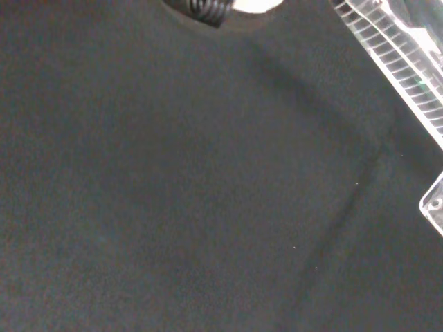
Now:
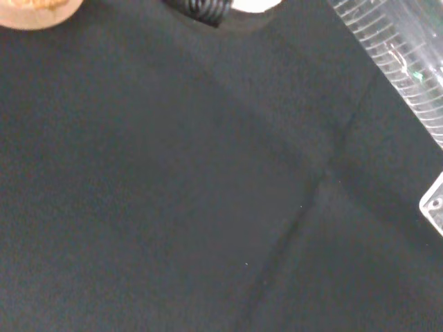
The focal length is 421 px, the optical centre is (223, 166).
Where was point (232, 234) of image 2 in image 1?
[279, 212]
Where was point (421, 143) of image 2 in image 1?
out of view
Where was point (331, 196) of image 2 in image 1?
[392, 171]
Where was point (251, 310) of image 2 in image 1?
[301, 296]
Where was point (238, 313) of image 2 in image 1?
[286, 299]
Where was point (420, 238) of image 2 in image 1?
out of view
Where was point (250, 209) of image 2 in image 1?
[298, 185]
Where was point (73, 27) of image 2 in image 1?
out of view
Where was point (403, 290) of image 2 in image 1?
out of view
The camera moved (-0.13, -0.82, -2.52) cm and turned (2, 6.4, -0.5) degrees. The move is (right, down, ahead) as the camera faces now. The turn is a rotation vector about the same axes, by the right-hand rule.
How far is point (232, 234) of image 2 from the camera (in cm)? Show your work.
In image 1: (279, 212)
Lens distortion: small
With the camera's turn undone = (279, 212) rotated by (-2, -6.4, 0.5) degrees = (231, 227)
Disparity in y = 227 - 234 = -7 px, too small to triangulate
Depth by eye ≈ 29.3 cm
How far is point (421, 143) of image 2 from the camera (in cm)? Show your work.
In image 1: out of view, so can't triangulate
Depth by eye ≈ 38.2 cm
